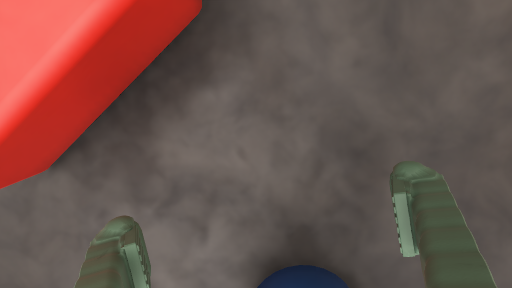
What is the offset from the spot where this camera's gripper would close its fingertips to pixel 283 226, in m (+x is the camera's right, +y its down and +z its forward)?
(0.015, 0.019, 0.079)

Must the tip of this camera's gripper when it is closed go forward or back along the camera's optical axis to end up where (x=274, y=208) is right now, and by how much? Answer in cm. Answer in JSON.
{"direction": "forward", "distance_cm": 7.7}

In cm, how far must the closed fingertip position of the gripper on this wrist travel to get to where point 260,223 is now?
8.1

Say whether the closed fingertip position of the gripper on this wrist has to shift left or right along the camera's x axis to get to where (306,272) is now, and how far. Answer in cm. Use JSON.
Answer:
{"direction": "right", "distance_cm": 3.2}

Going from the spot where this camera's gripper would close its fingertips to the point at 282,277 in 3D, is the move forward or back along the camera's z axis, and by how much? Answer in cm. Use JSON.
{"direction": "forward", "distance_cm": 7.1}

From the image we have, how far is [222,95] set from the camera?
294mm

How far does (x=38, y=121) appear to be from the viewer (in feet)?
0.663

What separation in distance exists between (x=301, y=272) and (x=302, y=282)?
15mm

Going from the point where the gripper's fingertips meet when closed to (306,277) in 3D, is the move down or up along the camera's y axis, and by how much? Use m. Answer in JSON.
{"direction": "down", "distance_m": 0.054}

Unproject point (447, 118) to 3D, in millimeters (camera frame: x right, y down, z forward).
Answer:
(143, -19, 294)

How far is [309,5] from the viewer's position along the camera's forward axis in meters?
0.284

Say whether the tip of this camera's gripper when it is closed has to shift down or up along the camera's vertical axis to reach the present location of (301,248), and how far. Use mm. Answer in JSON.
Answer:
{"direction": "down", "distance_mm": 37}

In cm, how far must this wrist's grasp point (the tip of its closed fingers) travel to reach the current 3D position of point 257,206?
7.7

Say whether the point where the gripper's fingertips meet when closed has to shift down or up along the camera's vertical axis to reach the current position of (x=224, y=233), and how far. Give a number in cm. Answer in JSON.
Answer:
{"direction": "down", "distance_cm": 2.5}

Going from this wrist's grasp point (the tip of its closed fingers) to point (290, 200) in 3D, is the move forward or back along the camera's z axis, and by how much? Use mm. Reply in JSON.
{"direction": "forward", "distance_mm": 76}

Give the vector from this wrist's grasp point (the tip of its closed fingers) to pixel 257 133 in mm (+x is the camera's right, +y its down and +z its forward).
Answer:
(-6, -53, 69)

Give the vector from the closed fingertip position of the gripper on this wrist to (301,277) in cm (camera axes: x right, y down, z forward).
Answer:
(2.7, 5.4, 6.4)

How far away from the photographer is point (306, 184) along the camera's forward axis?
303 millimetres

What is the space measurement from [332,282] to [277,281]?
0.041 metres

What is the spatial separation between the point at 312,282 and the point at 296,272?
0.062 feet
